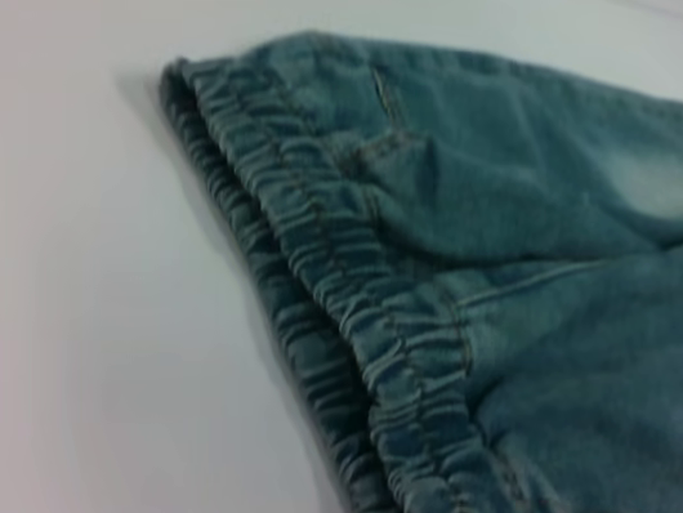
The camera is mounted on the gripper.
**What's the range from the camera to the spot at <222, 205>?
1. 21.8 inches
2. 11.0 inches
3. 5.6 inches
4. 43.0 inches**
2.

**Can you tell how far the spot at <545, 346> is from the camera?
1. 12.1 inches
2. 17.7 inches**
1.

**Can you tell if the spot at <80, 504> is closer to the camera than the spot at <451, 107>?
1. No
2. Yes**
2.

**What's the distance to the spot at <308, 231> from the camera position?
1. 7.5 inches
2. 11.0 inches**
2.

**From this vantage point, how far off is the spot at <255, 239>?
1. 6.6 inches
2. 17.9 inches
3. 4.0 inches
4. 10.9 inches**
4.

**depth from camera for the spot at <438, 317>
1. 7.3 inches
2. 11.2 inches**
2.

